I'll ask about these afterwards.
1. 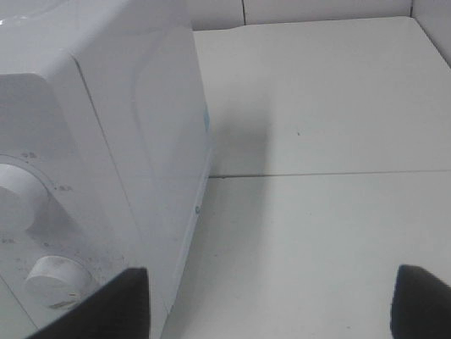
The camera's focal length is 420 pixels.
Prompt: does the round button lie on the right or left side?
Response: Left.

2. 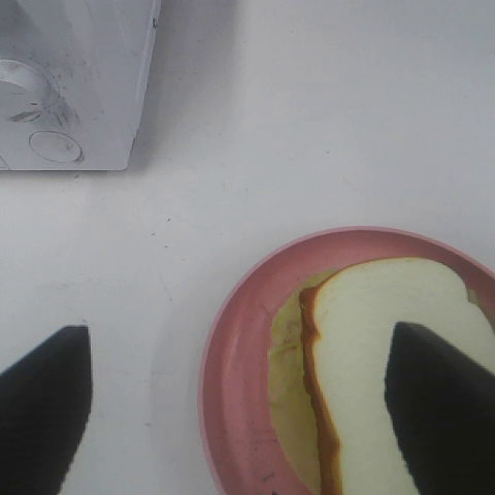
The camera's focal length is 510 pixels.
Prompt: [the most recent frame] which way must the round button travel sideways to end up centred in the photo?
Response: Right.

